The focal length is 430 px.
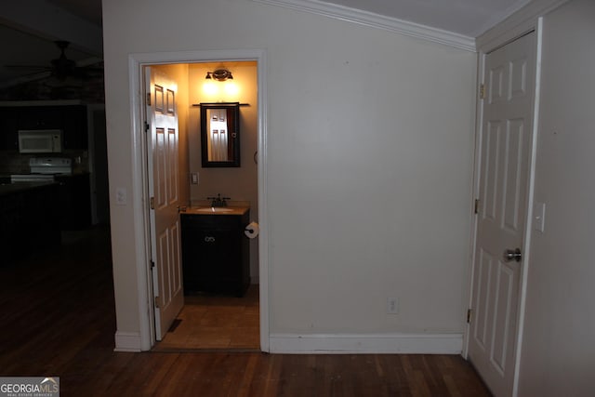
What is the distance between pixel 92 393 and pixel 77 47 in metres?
4.20

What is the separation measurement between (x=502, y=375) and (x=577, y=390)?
0.74 m

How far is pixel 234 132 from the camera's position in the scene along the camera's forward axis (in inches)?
171

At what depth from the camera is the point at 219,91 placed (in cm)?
434

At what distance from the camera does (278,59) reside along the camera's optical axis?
2.88 metres

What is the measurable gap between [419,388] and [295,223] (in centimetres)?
131

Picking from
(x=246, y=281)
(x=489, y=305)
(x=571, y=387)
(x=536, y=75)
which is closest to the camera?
(x=571, y=387)

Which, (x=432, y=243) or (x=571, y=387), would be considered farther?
(x=432, y=243)

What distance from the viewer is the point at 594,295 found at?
161 centimetres

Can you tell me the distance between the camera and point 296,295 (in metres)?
3.07

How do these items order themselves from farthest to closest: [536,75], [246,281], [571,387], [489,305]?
[246,281] > [489,305] > [536,75] > [571,387]

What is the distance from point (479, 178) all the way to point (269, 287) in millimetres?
1608

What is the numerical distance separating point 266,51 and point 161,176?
1261mm

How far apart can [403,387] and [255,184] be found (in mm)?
2503

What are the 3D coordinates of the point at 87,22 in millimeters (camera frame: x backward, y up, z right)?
(-5098, 2084, -2486)

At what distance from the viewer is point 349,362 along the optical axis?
2.97 m

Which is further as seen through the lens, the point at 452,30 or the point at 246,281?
the point at 246,281

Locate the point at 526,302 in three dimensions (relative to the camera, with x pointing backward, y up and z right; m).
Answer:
(-2.14, -0.52, 1.14)

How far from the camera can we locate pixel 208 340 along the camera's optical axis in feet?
10.9

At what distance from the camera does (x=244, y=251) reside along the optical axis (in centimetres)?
430

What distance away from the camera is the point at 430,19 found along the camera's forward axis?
2.62 meters

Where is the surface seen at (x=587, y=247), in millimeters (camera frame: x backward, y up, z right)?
(-1662, -191, 1120)

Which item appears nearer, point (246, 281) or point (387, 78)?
point (387, 78)
